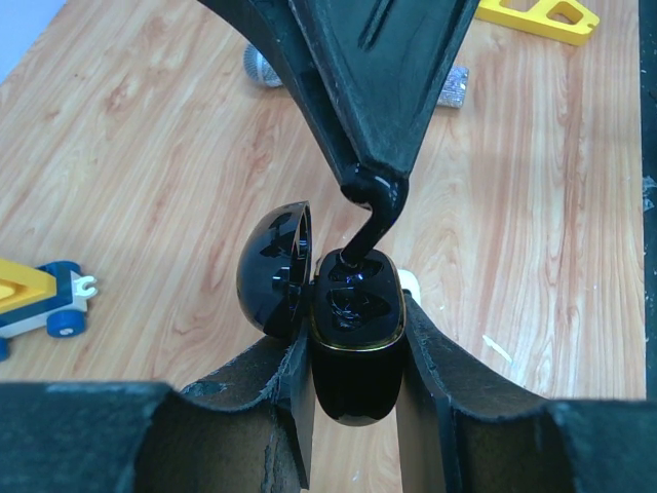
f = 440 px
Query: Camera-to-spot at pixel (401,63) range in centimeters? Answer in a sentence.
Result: The spot at pixel (401,63) sits about 11.8 centimeters away.
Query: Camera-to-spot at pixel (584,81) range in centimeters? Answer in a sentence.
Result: The spot at pixel (584,81) sits about 45.0 centimeters away.
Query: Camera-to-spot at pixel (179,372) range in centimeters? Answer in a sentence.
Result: The spot at pixel (179,372) sits about 36.6 centimeters away.
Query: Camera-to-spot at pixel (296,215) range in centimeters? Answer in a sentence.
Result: The spot at pixel (296,215) sits about 10.9 centimeters away.
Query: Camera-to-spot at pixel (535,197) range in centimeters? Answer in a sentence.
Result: The spot at pixel (535,197) sits about 39.6 centimeters away.
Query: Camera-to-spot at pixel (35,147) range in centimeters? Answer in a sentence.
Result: The spot at pixel (35,147) sits about 49.5 centimeters away.
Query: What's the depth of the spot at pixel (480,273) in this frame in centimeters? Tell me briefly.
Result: Roughly 37.0 centimeters.
